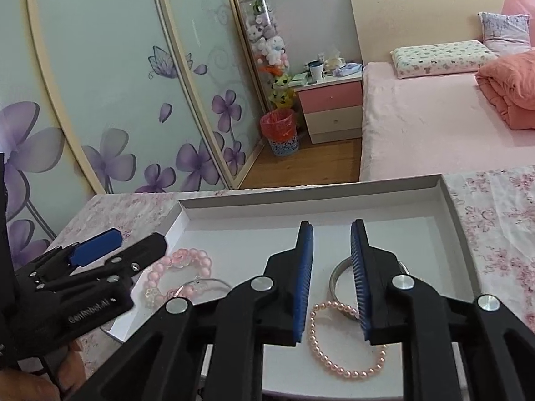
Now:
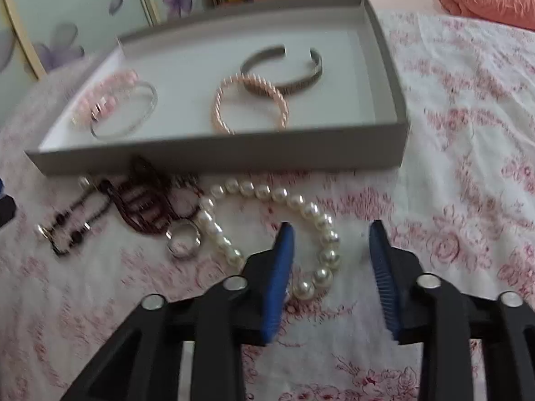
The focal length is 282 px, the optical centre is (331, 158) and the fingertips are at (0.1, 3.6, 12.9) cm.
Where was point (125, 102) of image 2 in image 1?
[204, 292]
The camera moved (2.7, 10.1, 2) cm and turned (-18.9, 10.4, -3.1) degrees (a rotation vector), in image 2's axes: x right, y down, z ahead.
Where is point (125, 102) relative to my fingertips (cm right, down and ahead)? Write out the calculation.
Same point in image 1: (204, 292)
Lens distortion: too large to triangulate
Depth by eye ≈ 21.7 cm
Right of the camera ≈ -20.2 cm
Down from the camera ≈ -5.6 cm
Offset = (right, down, depth) - fingertips = (-20.2, -5.6, 21.7) - (0.1, 3.6, 12.9) = (-20.3, -9.2, 8.8) cm
Between the fingers? no
